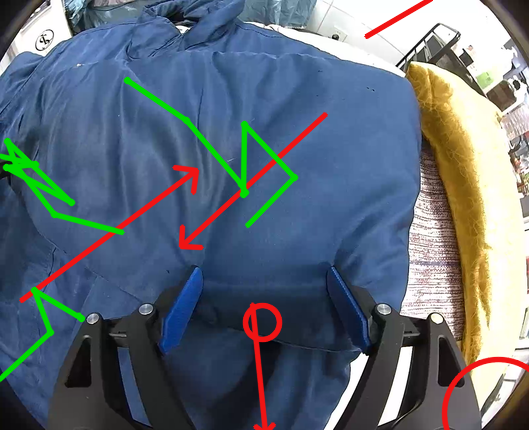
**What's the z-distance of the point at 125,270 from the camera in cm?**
Somewhere near 9.8 centimetres.

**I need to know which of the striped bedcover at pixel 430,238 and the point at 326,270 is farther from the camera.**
The striped bedcover at pixel 430,238 lies farther out.

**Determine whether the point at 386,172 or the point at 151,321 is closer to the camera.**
Looks like the point at 151,321.

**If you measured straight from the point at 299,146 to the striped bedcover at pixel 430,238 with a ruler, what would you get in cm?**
I get 17.1 centimetres.

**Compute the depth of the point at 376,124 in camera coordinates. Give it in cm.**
Approximately 11.3 centimetres.

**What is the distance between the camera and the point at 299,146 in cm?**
About 11.1 centimetres.

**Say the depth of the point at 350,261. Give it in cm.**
I'd estimate 10.2 centimetres.

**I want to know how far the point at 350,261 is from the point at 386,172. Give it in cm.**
My estimate is 5.9 centimetres.

